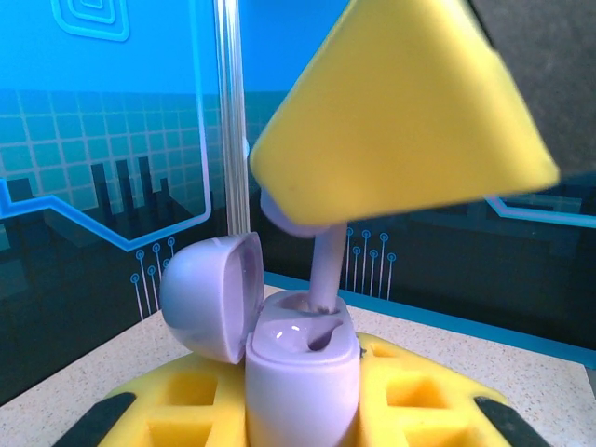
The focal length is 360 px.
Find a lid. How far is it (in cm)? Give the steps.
Position in the image: (211, 283)
Endpoints: (211, 238), (211, 358)
Span in the image = 358 - 238 = 120 px
Real span ≈ 2.1 cm
Depth = focal length · real span / span in the image = 360 · 2.1 / 120 = 6.3 cm
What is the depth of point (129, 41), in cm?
57.8
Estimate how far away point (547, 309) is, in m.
0.607
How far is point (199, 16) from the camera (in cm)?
69.2
